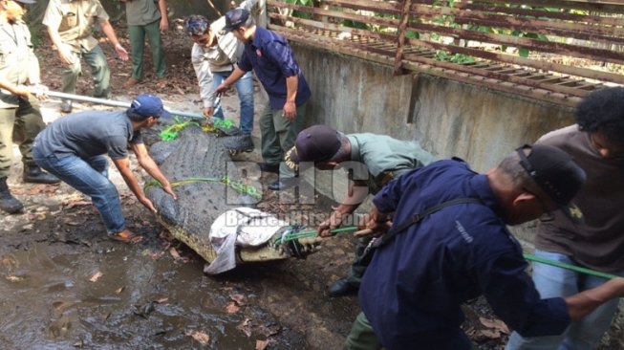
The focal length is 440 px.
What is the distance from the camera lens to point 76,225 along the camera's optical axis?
4.78 meters

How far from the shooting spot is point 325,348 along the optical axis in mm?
3455

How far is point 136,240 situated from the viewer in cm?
457

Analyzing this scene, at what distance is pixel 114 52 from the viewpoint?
1049 cm

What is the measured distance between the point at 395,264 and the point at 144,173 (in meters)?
4.74

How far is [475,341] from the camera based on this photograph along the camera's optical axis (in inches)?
142

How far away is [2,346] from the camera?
3.21 m

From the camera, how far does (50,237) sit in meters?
4.50

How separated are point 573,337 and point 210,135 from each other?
4.69m

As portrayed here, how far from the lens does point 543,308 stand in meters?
1.72

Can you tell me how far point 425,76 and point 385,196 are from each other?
2458 millimetres

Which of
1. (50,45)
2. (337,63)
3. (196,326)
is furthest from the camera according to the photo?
(50,45)

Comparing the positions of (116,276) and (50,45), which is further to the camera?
(50,45)

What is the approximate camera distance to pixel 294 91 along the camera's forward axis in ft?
17.0

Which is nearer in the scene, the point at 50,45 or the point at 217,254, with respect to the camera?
the point at 217,254

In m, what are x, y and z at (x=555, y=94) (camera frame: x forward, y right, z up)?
(3.36, 1.85, 0.61)

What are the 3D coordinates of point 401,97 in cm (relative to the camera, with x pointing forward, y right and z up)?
(463, 94, 81)

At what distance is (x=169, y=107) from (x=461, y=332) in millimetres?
6580

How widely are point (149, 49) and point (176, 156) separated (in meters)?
6.79

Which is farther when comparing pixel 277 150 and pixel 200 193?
pixel 277 150

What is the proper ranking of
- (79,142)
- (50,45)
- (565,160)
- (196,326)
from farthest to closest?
(50,45)
(79,142)
(196,326)
(565,160)

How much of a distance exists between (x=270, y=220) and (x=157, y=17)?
6.19 meters

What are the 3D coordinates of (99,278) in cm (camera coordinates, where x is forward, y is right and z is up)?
(400, -192, -94)
